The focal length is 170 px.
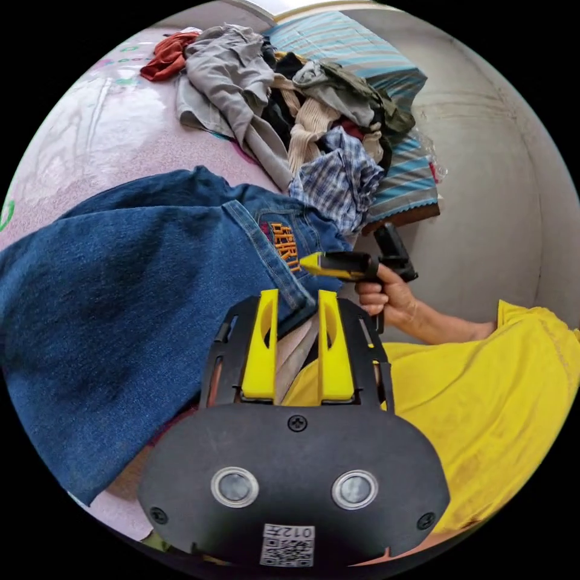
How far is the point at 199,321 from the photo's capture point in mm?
148

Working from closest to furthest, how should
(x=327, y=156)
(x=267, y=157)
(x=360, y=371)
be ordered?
(x=360, y=371), (x=267, y=157), (x=327, y=156)

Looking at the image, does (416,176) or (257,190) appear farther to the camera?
(416,176)

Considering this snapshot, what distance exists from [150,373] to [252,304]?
0.10 m

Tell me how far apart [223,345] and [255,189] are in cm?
27.0

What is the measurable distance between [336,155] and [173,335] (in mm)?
622

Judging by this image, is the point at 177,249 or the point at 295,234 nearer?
the point at 177,249

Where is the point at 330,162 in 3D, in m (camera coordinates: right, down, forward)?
(0.124, -0.417, 0.436)

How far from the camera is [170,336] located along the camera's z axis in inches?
4.85

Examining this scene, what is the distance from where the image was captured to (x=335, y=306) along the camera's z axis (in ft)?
0.34

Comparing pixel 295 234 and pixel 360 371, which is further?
pixel 295 234

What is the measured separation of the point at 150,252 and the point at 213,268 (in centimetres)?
6.9

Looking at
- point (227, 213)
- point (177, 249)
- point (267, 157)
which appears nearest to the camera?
point (177, 249)

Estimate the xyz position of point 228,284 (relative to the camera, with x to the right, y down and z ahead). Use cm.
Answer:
(-7.0, -1.1, 18.2)

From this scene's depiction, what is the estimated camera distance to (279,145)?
310 mm

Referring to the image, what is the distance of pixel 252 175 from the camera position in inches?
11.22

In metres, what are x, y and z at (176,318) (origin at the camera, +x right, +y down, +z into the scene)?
(-0.103, 0.021, 0.131)

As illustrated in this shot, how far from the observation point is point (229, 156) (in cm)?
24.1

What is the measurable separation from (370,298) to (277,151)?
1.252ft

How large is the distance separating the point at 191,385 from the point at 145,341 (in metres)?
0.05

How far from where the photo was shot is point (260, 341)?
3.26 inches

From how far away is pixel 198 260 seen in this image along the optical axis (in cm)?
15.7

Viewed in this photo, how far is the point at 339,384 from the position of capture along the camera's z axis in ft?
0.21
